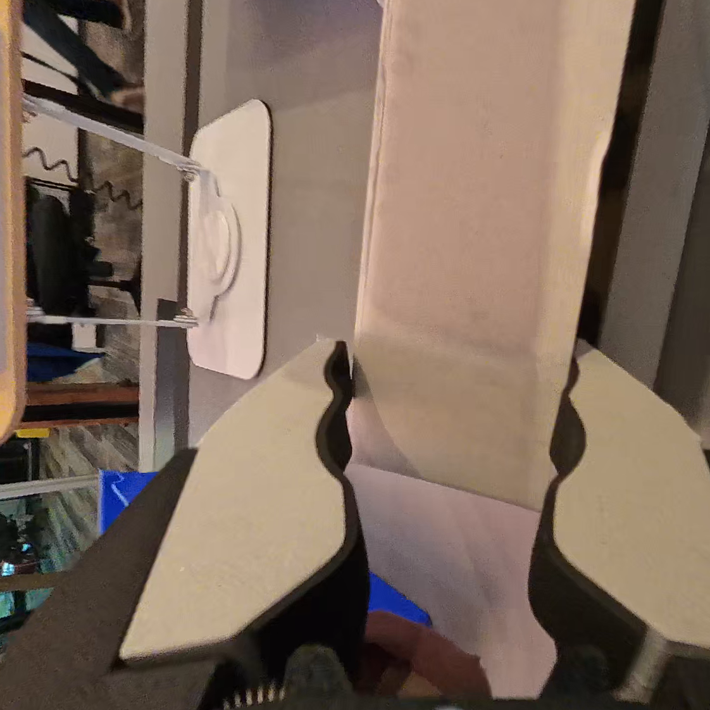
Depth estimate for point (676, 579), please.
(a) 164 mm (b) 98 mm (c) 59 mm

c

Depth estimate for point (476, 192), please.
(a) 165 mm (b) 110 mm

b

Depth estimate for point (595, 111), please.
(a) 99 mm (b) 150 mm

a

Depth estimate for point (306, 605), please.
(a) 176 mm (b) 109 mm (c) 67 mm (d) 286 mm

c

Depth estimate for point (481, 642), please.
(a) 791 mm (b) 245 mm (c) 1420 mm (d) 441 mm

b

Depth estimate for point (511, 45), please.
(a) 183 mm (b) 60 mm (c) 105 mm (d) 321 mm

c

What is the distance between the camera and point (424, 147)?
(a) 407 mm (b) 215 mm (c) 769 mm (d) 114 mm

d

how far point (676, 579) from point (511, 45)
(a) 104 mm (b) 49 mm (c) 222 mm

a

